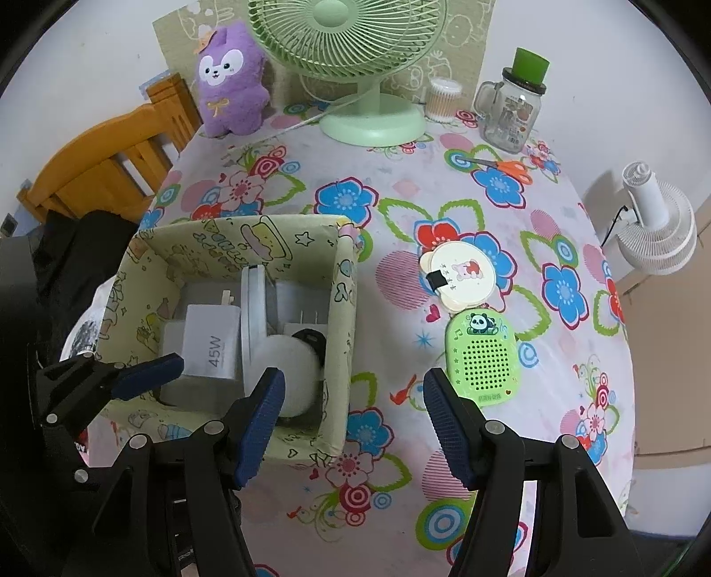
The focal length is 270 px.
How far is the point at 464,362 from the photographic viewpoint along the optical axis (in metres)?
0.23

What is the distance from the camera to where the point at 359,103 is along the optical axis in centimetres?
34.0

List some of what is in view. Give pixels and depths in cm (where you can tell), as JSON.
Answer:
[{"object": "round cream case", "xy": [462, 275], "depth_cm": 25.6}, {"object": "green panda speaker", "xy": [484, 360], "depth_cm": 22.3}, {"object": "yellow-green cartoon-print fabric box", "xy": [342, 320], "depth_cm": 15.1}, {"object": "wooden chair", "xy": [102, 177]}, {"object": "green desk fan", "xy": [368, 80], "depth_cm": 25.1}, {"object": "purple plush", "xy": [231, 80]}]

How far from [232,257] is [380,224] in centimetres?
16.2

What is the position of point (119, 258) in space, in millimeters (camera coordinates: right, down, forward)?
(-678, -131, 569)

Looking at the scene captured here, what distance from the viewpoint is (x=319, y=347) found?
200 mm

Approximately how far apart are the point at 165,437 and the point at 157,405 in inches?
2.98

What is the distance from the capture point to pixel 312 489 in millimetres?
193

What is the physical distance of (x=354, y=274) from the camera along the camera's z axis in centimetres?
16.9

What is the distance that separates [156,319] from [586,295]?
19.10 inches

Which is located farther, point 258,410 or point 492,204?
point 492,204

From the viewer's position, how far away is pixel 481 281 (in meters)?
0.25

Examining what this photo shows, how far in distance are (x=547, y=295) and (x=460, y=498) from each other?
232mm

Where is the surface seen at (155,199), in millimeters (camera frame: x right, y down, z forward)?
(-324, -171, 337)

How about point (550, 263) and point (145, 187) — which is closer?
point (550, 263)

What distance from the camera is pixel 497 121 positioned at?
1.030 ft

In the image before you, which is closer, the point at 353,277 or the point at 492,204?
the point at 353,277

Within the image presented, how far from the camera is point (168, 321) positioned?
0.750 ft
